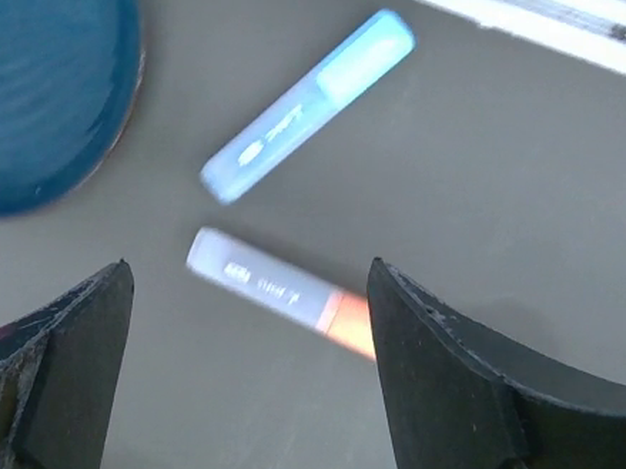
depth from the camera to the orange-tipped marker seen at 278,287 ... 27 cm.
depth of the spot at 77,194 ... 29 cm.
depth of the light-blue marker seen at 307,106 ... 26 cm.
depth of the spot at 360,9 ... 26 cm.
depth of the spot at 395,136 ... 27 cm.
